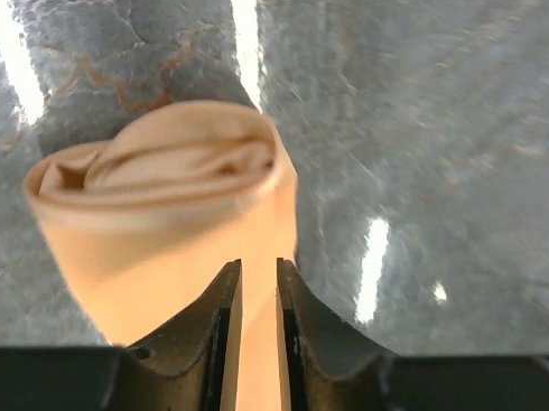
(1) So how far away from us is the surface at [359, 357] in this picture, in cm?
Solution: 7.1 centimetres
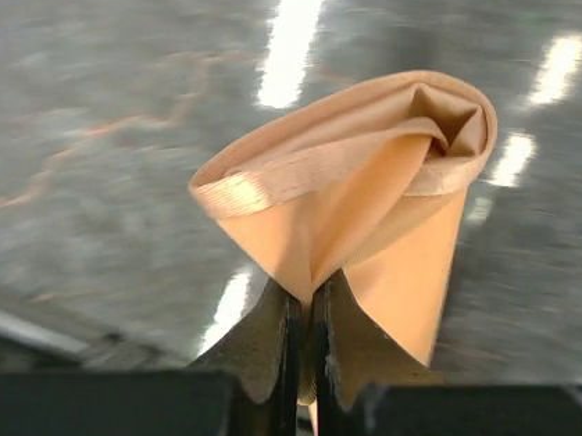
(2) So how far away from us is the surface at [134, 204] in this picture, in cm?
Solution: 27.7 centimetres
